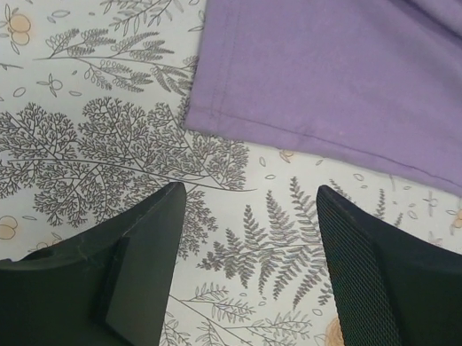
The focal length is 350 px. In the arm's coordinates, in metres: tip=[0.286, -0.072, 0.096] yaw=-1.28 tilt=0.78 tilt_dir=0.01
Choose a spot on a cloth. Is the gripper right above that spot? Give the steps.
Cloth: at (383, 53)
Where the gripper would land: (216, 162)
Offset right in the image ≈ 0.117 m
Offset up in the image ≈ 0.074 m
Image right, in the arm's axes = (cos(yaw), sin(yaw)) = (cos(-1.28), sin(-1.28)) = (0.287, -0.958)
Image up, in the arm's axes = (-sin(yaw), cos(yaw)) = (0.958, 0.287)
Move = offset right × image right + offset up × image up = 0.117 × (0.287, -0.958) + 0.074 × (0.958, 0.287) = (0.104, -0.091) m
Goal = tip + move = (0.286, -0.072) + (0.104, -0.091) = (0.390, -0.163) m
Length of the move = √(0.104² + (-0.091)²) = 0.138 m
Lined up (within 0.02 m)? 0.138 ≥ 0.02, so no
